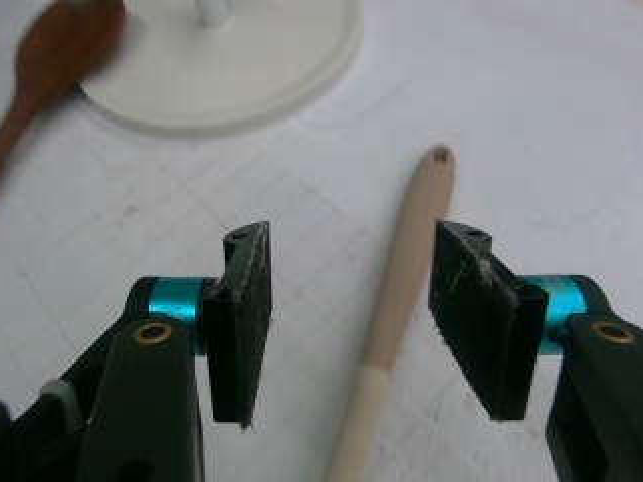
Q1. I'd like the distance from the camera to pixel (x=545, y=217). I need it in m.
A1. Approx. 0.226 metres.

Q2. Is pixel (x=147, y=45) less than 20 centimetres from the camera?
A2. No.

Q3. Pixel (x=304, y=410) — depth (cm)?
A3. Approx. 18.7 centimetres.

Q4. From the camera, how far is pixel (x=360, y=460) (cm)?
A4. Approx. 16.2 centimetres.

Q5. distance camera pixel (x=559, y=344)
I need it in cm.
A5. Approx. 7.7 centimetres.

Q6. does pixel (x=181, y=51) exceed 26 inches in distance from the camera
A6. No.

